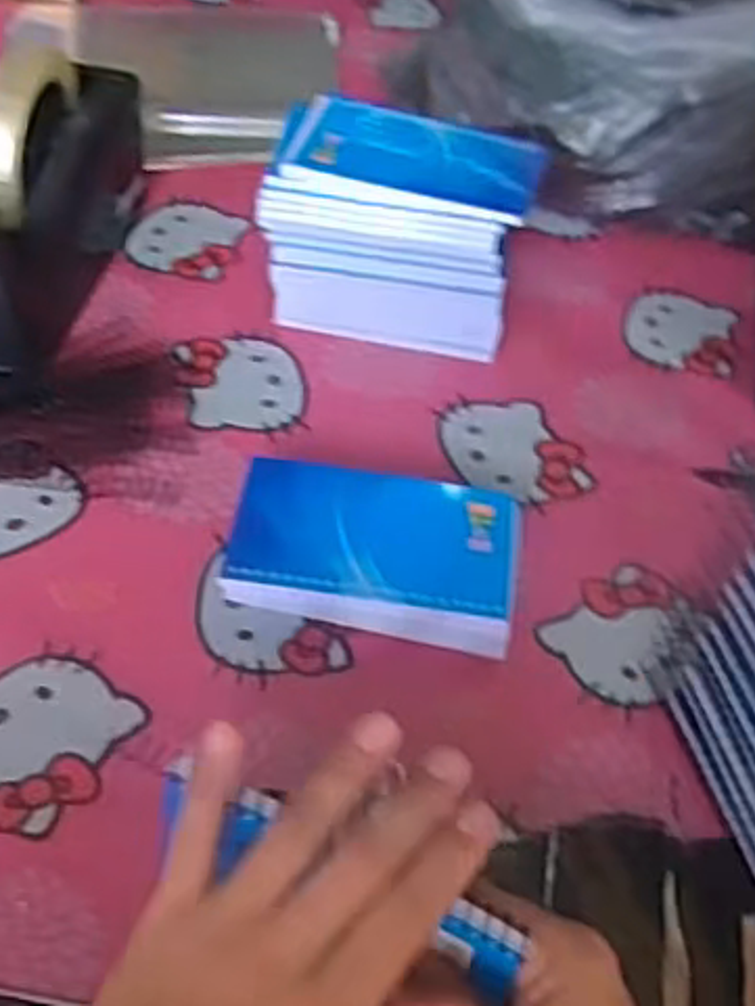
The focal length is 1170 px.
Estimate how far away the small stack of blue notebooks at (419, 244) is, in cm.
67.8
